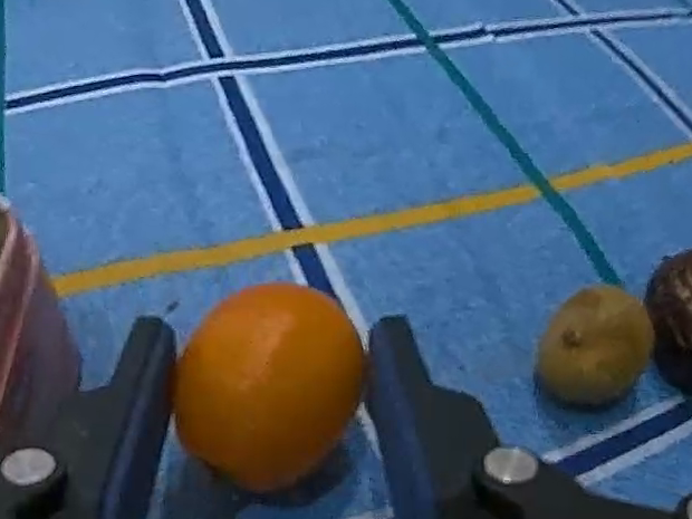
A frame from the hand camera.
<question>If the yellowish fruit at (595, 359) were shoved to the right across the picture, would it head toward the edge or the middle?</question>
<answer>The edge</answer>
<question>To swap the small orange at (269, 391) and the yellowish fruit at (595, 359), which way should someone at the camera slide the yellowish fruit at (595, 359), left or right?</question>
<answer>Left</answer>
